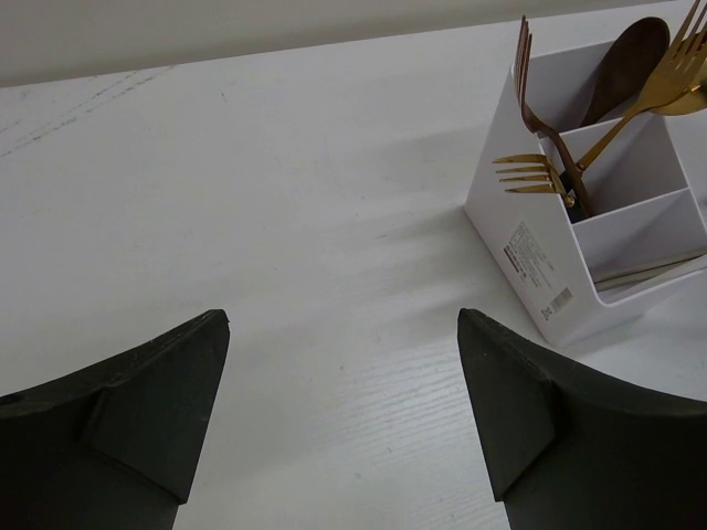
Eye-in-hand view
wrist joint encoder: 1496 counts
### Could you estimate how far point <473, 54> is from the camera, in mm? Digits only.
488

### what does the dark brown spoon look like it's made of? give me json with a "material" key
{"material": "wood"}

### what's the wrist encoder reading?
1496 counts

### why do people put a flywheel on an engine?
It stores rotational energy so the engine's speed stays smoother between power strokes.

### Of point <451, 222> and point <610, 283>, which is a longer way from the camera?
point <451, 222>

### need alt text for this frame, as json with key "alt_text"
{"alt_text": "Two dark gripper fingers over a pale tabletop, with a white divided holder of brown and gold utensils at the upper right."}

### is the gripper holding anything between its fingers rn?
No, the space between the fingers is empty.

